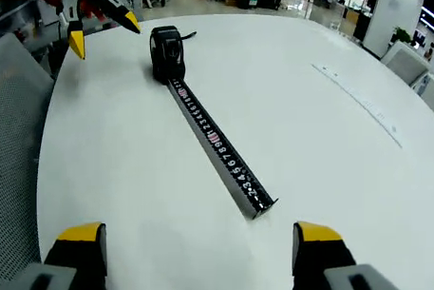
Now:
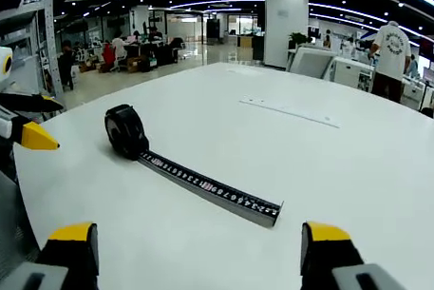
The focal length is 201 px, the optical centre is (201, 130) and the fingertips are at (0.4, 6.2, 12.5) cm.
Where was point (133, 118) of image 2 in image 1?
[173, 41]
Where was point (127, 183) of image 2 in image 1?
[144, 105]
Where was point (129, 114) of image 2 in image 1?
[170, 36]
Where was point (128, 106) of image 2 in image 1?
[173, 29]
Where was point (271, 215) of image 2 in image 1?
[257, 206]
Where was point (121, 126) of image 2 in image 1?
[158, 46]
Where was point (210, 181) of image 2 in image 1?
[219, 133]
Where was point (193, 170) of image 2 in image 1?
[209, 114]
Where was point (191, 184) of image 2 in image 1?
[199, 129]
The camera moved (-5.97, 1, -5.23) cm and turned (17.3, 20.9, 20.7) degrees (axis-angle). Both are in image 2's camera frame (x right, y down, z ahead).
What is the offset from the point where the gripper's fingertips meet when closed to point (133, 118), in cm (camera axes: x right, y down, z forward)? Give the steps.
In image 1: (173, 41)
Lens distortion: small
Corrected for the turn = (173, 41) rotated by (-17.3, -20.9, -20.7) degrees = (75, 129)
Parallax in x = 75 - 133 = -58 px
Pixels from centre = 75 - 201 = -126 px
Depth = (focal length × move right - pixels from centre × move ahead) / parallax = (201 × (-5.97) - (-126) × (-5.23)) / (-58) = (-1199.97 - 658.98) / (-58) = -1858.95 / (-58) = 32.1 cm
Right of the camera ≈ -11.4 cm
Down from the camera ≈ -2.1 cm
Offset = (right, down, depth) - fingertips = (-11.4, -2.1, 32.1) - (0.4, 6.2, 12.5) = (-11.8, -8.3, 19.6) cm
Between the fingers? no
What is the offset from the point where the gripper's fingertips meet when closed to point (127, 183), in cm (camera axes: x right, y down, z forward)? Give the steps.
In image 1: (144, 105)
Lens distortion: small
Corrected for the turn = (144, 105) rotated by (-17.3, -20.9, -20.7) degrees = (55, 209)
Parallax in x = 55 - 127 = -72 px
Pixels from centre = 55 - 201 = -146 px
Depth = (focal length × move right - pixels from centre × move ahead) / parallax = (201 × (-5.97) - (-146) × (-5.23)) / (-72) = (-1199.97 - 763.58) / (-72) = -1963.55 / (-72) = 27.3 cm
Right of the camera ≈ -10.8 cm
Down from the camera ≈ 7.7 cm
Offset = (right, down, depth) - fingertips = (-10.8, 7.7, 27.3) - (0.4, 6.2, 12.5) = (-11.2, 1.5, 14.8) cm
Between the fingers? no
